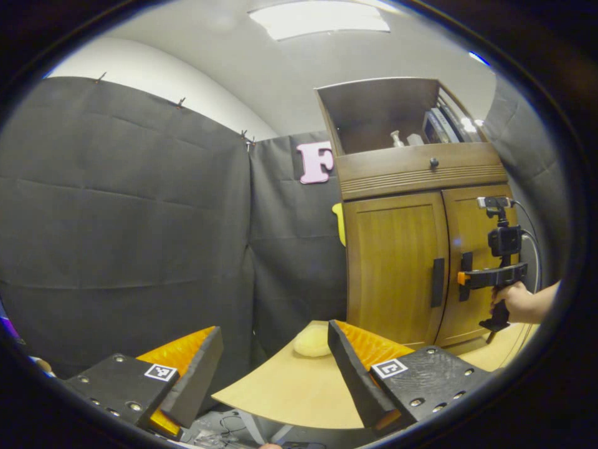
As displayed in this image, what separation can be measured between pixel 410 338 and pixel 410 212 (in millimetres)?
401

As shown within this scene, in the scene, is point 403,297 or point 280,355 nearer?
point 403,297

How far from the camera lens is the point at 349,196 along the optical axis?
0.54 m

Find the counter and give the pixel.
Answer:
(284, 393)

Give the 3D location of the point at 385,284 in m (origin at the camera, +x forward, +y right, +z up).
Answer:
(0.473, 0.235, -0.177)

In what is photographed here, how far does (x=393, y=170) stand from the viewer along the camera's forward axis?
491 millimetres

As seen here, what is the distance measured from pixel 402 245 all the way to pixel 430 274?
123mm

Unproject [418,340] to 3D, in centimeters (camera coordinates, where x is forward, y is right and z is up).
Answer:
(39.9, 35.6, -36.2)

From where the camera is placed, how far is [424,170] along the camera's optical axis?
45.2cm

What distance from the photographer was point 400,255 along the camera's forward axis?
0.47 meters

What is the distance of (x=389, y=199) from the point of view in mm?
494

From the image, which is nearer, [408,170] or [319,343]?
[408,170]

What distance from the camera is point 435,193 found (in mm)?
438

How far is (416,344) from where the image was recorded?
0.40 m

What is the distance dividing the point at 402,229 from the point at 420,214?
6.7 centimetres

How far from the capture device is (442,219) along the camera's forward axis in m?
0.42

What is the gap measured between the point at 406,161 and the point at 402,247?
0.26 m
